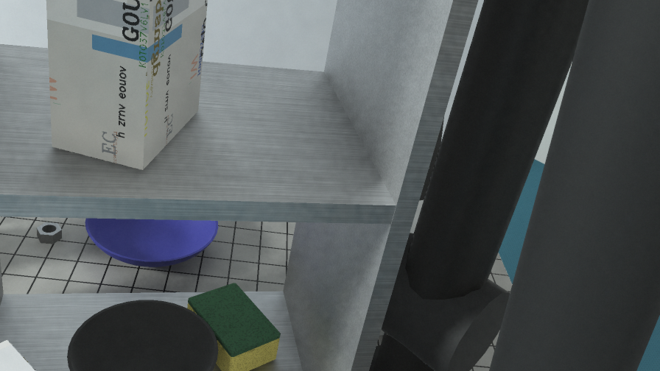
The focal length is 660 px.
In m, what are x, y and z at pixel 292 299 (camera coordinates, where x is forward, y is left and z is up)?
(0.750, 0.043, -0.130)

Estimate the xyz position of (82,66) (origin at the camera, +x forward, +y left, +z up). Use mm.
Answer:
(410, 153, 74)

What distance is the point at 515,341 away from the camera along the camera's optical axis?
0.35 metres

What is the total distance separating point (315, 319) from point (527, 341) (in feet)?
1.10

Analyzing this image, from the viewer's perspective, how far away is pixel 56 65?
1.356 feet

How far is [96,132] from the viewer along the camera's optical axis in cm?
43.2

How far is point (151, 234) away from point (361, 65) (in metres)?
0.44

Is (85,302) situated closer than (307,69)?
Yes

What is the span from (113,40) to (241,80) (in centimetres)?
20.7

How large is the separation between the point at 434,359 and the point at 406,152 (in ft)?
0.72

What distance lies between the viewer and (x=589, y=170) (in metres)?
0.29

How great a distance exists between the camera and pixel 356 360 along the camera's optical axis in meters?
0.54

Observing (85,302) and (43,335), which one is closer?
(43,335)

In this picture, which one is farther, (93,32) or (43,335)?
(43,335)

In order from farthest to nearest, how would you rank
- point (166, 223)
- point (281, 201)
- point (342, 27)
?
point (166, 223), point (342, 27), point (281, 201)

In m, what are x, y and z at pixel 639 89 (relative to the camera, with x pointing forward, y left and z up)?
(0.262, -0.123, 0.038)

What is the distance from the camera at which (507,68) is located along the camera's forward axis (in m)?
0.47

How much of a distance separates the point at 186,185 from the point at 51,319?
0.35 m

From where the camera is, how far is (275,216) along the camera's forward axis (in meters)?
0.44

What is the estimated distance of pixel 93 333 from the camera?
0.65 meters

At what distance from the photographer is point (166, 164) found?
1.483 ft

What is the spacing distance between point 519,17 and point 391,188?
145 mm

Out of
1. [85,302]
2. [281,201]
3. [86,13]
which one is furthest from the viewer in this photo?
[85,302]
